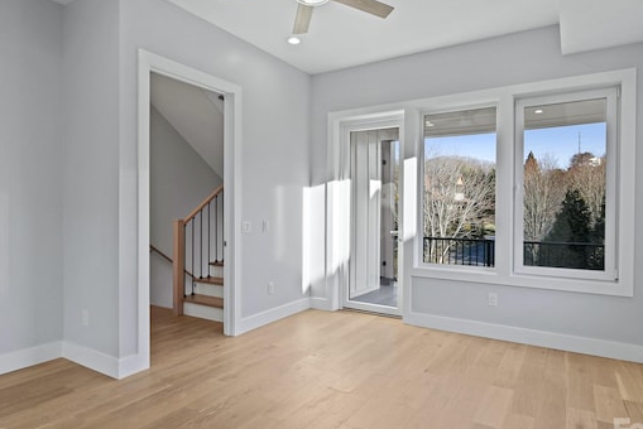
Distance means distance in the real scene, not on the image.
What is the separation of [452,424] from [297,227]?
290cm

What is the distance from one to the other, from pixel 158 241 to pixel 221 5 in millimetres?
3530

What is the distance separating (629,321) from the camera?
10.3 feet

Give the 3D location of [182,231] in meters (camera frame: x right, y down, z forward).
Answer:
(-1.67, 0.21, 4.85)

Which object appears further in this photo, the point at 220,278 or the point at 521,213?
the point at 220,278

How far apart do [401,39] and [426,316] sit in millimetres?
2826

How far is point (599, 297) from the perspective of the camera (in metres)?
3.25

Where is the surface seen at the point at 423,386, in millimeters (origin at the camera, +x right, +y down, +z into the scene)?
(726, 1218, 2730)

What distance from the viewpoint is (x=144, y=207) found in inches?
123

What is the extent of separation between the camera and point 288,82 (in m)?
4.65

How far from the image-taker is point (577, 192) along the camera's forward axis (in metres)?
3.48

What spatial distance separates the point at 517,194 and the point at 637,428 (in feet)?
6.97

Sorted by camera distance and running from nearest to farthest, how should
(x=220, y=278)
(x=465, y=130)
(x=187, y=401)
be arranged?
1. (x=187, y=401)
2. (x=465, y=130)
3. (x=220, y=278)

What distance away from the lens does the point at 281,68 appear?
4532 mm

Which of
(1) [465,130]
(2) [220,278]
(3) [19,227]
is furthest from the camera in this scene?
(2) [220,278]

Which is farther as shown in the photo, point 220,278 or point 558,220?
point 220,278

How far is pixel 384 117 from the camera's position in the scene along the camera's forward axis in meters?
4.65

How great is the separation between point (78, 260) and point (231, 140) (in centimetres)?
167

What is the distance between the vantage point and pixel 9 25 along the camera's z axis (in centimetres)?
315

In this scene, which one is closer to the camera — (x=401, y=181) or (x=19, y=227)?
(x=19, y=227)

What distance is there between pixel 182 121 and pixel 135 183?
2.41 m

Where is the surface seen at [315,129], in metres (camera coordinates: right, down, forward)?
(-0.07, -1.07, 4.99)

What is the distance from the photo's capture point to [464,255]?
405 centimetres
